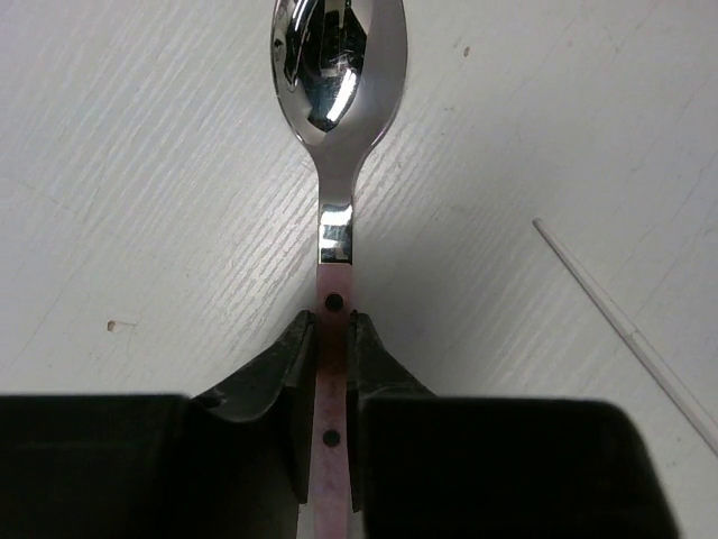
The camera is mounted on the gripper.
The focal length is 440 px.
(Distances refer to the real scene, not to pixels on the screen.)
The vector from pixel x=380, y=389 to pixel x=465, y=71 has a length of 113 millimeters.
As far as I can tell, pixel x=697, y=505 is 154 millimeters from the camera.
The depth at pixel x=350, y=220 is 143 millimeters.
From pixel x=102, y=73 to pixel x=427, y=309 it is 135 millimeters.
